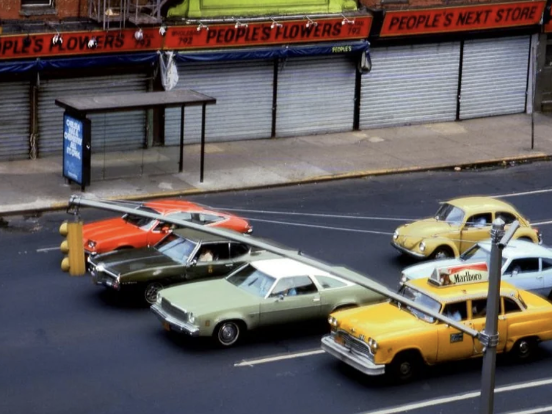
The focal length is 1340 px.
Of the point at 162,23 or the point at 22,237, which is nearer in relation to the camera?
the point at 22,237

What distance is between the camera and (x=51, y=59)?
115 ft

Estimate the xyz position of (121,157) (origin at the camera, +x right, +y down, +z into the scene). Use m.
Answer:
(-4.26, -1.37, 37.00)

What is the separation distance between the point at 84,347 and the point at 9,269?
4498 millimetres

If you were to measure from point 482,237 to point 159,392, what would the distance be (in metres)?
10.00

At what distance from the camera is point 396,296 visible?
17353mm

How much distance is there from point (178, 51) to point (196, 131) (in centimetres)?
264

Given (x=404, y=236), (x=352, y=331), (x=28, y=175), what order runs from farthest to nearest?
(x=28, y=175), (x=404, y=236), (x=352, y=331)

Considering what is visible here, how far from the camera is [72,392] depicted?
21766 mm

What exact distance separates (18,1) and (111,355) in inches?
566

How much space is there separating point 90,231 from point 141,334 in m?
4.40

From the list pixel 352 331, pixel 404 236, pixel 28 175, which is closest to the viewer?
pixel 352 331

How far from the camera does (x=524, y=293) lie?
24538 mm

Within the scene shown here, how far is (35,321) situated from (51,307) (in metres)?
0.82

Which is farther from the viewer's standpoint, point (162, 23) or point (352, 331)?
point (162, 23)

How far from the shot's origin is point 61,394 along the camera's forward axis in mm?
21686

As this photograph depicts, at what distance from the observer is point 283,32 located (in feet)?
128

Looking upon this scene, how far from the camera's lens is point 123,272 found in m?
25.3

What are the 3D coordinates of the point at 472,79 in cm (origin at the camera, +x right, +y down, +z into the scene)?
(642, -418, 4391)

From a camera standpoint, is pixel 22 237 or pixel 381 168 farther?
pixel 381 168

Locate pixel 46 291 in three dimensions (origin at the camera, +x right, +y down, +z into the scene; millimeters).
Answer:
(-4517, 1651, 26249)

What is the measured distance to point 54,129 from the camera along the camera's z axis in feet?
120

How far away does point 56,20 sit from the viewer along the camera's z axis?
35512mm
